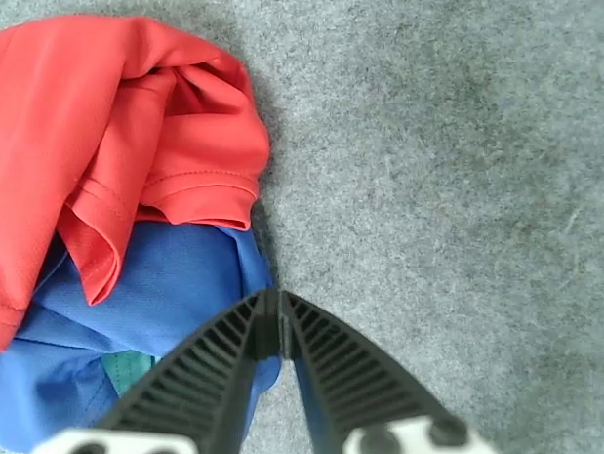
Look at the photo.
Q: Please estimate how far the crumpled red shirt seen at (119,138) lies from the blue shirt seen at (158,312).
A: Somewhere around 80 mm.
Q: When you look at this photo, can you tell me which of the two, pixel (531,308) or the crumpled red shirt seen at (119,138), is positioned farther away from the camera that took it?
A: I'd go with pixel (531,308).
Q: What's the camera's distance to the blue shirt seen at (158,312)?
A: Approximately 199 mm.
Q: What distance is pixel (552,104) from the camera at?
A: Its depth is about 244 mm.
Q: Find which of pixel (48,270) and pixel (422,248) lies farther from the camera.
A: Probably pixel (422,248).
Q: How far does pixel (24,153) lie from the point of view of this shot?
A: Approximately 180 mm.
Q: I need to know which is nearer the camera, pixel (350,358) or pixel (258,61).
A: The closer one is pixel (350,358).
